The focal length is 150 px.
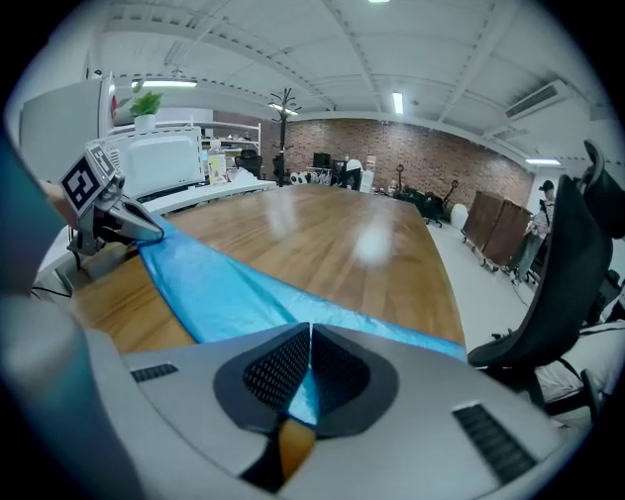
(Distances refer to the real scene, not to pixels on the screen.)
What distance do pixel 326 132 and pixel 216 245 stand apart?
5.318 meters

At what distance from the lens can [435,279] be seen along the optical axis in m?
0.164

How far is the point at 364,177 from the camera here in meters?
3.863

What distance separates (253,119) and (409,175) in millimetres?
5029

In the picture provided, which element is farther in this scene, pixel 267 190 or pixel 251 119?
pixel 251 119

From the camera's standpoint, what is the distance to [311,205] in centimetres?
41.8

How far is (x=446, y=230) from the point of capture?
2.692m

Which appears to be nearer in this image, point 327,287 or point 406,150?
point 327,287

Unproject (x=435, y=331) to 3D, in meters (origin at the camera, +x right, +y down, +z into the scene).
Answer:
(0.111, 0.074, 0.103)

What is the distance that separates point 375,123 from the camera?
3237 mm

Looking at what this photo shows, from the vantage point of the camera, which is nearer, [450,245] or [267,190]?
[267,190]

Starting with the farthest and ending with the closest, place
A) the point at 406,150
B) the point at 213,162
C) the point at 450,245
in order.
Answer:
1. the point at 406,150
2. the point at 450,245
3. the point at 213,162

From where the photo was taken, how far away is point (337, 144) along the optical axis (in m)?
3.996

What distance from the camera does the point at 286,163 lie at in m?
5.038

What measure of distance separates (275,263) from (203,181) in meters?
0.661

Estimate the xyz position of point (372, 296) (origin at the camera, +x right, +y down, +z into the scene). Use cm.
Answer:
(6.1, 4.7, 14.2)

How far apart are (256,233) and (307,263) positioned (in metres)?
0.119

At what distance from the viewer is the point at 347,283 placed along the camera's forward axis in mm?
156

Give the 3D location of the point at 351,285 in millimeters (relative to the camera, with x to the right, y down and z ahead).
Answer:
(41, 38, 154)

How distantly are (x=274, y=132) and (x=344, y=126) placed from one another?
2.484 metres

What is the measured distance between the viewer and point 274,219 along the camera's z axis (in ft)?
1.009

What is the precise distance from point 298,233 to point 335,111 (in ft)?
17.377

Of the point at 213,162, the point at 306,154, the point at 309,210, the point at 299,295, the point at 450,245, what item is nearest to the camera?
the point at 299,295
